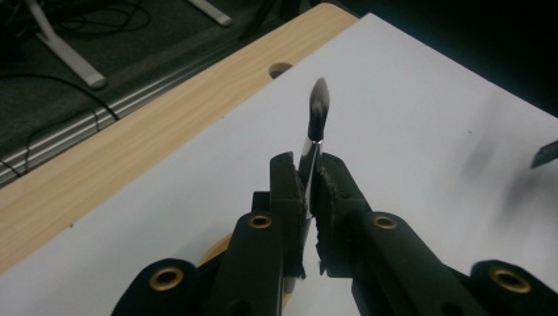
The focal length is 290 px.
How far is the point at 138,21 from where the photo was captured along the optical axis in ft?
4.67

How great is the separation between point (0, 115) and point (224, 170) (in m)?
1.20

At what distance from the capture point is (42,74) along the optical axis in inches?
45.70

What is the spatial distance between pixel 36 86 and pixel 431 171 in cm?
142.1

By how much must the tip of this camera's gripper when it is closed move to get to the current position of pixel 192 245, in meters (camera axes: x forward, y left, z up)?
(0.168, 0.095, -0.079)

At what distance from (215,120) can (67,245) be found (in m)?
0.21

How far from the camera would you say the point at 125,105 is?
1148 millimetres

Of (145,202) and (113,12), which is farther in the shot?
(113,12)

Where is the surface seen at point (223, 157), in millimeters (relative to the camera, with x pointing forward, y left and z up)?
(338, 66, 1)

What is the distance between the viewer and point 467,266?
31.4 cm

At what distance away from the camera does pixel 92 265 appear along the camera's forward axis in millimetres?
259

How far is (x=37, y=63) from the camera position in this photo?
1185 millimetres

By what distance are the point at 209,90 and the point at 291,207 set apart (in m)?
0.37

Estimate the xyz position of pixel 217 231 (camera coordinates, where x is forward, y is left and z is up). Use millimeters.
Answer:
(293, 63, -75)

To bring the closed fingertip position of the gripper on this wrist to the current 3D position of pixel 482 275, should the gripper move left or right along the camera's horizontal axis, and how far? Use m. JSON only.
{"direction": "right", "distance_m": 0.031}

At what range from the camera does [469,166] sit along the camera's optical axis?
1.280 feet

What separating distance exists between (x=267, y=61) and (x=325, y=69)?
0.316 ft

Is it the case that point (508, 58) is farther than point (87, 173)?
Yes

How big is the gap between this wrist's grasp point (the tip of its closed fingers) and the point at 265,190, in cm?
21.4

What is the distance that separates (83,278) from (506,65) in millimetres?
748

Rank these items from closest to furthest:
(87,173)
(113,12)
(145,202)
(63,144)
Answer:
1. (145,202)
2. (87,173)
3. (63,144)
4. (113,12)

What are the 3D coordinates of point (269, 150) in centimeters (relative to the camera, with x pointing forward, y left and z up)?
(35.3, 1.2, 0.9)

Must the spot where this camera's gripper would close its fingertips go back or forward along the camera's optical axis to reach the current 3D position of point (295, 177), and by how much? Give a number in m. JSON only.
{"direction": "back", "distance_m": 0.019}

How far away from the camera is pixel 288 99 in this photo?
15.87 inches

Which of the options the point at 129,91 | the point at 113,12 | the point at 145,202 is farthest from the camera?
the point at 113,12

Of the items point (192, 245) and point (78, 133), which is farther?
point (78, 133)

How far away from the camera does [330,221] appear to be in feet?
0.27
